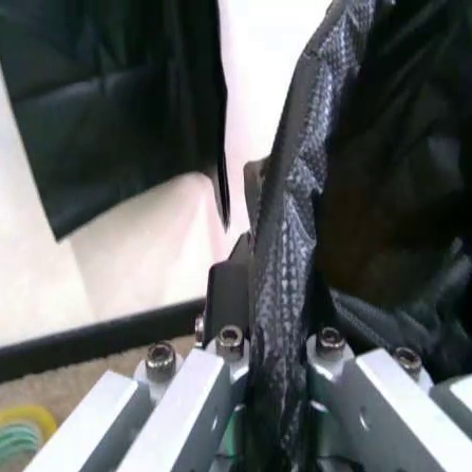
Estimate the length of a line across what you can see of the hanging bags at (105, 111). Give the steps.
Real span ≈ 20.7 cm
Opposite edges: (15, 120), (225, 101)
Span in the image = √((225 - 15)² + (120 - 101)²) = 211 px
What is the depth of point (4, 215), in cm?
42.2
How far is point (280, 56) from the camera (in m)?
0.426
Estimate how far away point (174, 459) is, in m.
0.061
